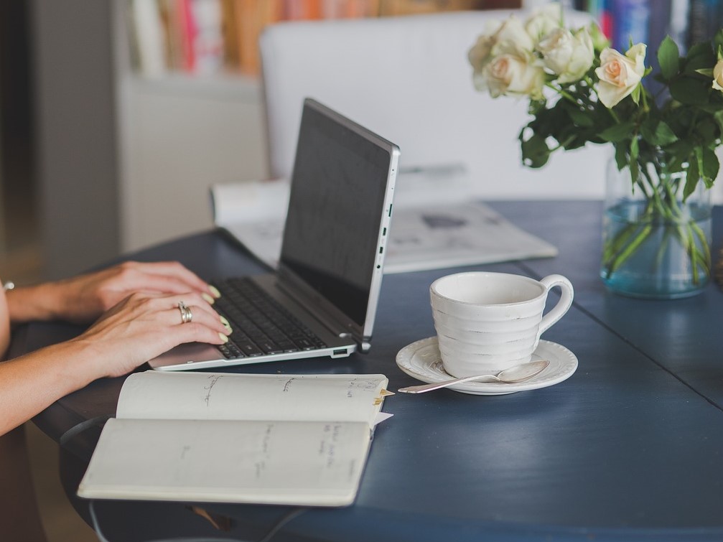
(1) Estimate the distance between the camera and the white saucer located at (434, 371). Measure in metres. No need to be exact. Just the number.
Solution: 1.3
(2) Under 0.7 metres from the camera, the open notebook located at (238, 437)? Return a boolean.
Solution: false
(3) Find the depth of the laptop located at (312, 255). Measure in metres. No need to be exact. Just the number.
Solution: 1.5
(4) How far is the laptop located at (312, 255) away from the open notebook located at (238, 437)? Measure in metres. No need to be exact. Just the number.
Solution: 0.4
